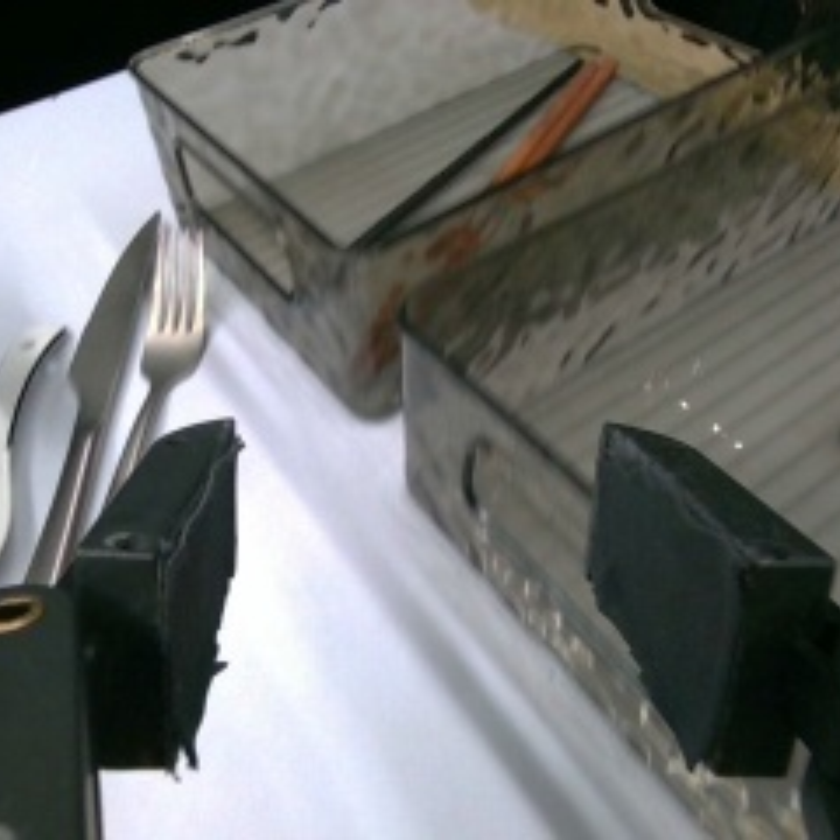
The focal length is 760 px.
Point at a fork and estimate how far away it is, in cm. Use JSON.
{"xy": [176, 295], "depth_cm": 31.4}
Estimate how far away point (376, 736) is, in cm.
20.1
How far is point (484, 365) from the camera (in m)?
0.235
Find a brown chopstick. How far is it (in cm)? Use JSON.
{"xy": [589, 82], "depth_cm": 39.2}
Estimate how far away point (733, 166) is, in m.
0.243
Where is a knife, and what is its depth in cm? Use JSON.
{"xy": [106, 341], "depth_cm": 30.0}
